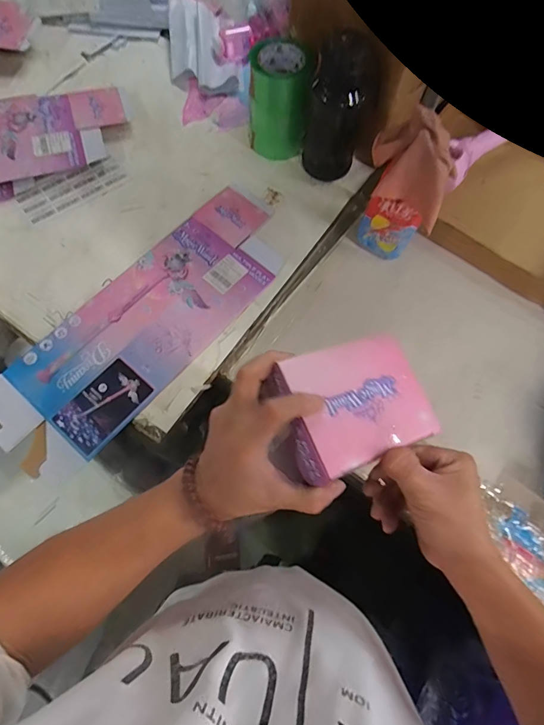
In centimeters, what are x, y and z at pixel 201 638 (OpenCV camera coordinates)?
(-5.0, 19.4, 27.7)

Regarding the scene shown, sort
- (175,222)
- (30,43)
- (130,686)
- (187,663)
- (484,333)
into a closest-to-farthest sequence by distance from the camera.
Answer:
(130,686) → (187,663) → (484,333) → (175,222) → (30,43)

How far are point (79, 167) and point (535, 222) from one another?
2.906 ft

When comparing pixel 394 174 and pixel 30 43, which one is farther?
pixel 30 43

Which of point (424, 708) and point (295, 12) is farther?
point (295, 12)

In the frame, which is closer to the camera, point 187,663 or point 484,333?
point 187,663

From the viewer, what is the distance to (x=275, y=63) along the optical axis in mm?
720

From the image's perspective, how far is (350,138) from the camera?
718 mm

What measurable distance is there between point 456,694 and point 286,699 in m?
0.531

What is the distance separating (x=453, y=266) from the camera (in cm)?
70.6

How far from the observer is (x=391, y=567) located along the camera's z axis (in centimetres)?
105.5

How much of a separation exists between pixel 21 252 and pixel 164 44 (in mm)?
624

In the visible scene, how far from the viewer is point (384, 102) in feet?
2.191

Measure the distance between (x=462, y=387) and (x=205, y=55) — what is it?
894 mm

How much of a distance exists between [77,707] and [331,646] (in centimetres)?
16.1

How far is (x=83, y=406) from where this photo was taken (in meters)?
0.595

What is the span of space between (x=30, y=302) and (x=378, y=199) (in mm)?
605

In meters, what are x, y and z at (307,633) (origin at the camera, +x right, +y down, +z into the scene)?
(0.026, 0.196, 0.285)

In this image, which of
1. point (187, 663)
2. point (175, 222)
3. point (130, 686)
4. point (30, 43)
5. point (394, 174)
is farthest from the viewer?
point (30, 43)

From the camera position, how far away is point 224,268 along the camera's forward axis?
695 mm

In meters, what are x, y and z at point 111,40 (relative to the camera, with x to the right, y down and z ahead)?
(-0.377, -0.754, 0.924)

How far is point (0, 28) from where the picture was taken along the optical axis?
85.9 cm

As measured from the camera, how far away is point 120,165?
779mm
